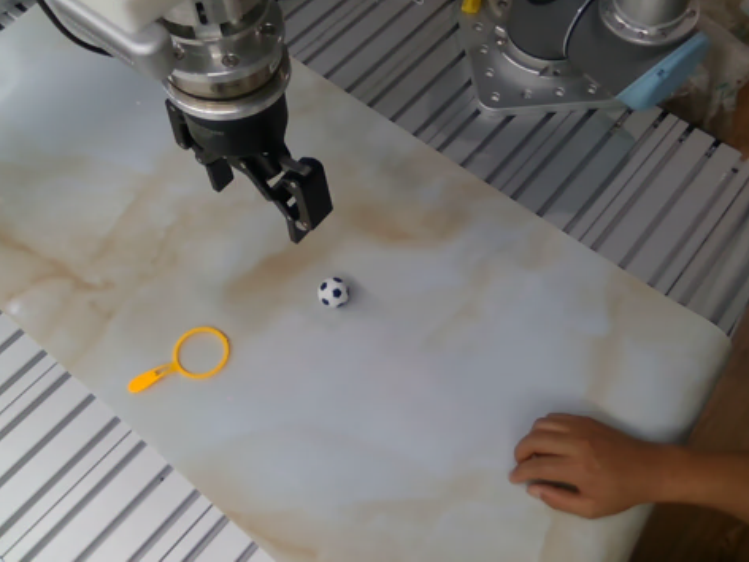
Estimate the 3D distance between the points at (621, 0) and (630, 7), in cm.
1.5
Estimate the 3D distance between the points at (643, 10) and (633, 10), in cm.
1.1
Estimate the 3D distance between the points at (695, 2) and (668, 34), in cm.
4.2
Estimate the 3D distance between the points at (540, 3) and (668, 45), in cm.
17.8
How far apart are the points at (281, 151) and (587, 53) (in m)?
0.509
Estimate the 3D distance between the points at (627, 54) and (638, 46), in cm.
1.9
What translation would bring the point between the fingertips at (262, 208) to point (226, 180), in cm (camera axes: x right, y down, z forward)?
-3.5, -2.7, 1.0
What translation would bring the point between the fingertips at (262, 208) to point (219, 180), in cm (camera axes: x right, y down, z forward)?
-3.8, -2.5, 0.2
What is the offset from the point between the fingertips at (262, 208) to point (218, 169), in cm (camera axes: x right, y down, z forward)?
-3.7, -3.4, -0.9
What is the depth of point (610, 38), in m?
0.855
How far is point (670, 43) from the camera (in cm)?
82.6
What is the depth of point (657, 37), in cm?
82.1
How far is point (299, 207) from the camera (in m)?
0.566
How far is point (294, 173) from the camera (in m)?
0.537
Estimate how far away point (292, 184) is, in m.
0.544
